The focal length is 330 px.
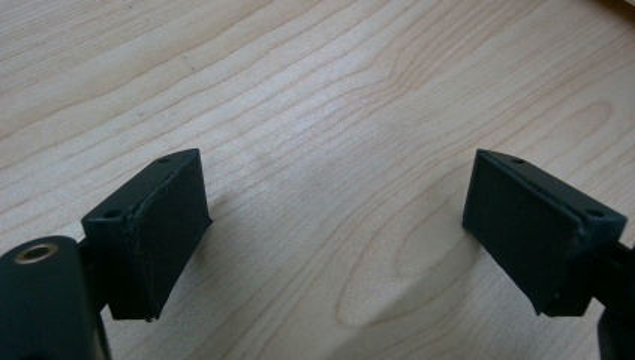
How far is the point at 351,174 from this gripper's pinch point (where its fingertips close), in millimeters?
7

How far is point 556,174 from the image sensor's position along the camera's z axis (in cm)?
11.2

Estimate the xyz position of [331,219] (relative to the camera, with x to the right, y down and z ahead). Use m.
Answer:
(0.004, 0.013, 0.104)

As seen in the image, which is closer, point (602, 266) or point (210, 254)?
point (602, 266)

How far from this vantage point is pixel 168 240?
75 millimetres

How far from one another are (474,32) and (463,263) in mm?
98

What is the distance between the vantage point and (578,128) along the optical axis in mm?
119

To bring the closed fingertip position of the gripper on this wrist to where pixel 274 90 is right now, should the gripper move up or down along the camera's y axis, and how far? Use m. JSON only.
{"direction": "up", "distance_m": 0.029}

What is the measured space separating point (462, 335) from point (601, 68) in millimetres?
122

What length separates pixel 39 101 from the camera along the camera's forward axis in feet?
0.384

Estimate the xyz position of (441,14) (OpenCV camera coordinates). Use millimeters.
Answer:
(53, -72, 140)

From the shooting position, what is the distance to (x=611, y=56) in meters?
0.133

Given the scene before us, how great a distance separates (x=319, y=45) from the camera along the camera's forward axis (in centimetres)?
13.1

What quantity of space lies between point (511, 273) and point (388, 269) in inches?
1.27

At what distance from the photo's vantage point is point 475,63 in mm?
130

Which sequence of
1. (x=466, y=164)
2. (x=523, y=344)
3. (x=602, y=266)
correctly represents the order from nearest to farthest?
1. (x=602, y=266)
2. (x=523, y=344)
3. (x=466, y=164)

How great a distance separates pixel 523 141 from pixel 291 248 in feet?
0.298

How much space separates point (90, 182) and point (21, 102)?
0.146 feet

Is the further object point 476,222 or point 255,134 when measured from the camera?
point 255,134

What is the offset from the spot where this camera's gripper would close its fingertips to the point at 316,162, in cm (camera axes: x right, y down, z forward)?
(-0.5, -0.1, 0.4)

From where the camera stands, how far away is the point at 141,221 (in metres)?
0.065

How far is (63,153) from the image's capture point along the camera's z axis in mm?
110

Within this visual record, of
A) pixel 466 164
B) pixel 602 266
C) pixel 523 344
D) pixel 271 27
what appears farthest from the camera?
pixel 271 27

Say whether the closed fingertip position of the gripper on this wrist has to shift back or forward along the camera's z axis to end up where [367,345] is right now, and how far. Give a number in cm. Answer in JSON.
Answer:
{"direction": "back", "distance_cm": 1.8}

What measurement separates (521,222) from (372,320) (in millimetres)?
47

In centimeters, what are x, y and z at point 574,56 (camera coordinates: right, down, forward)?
(10.6, -5.1, 13.3)

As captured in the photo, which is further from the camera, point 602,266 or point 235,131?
point 235,131
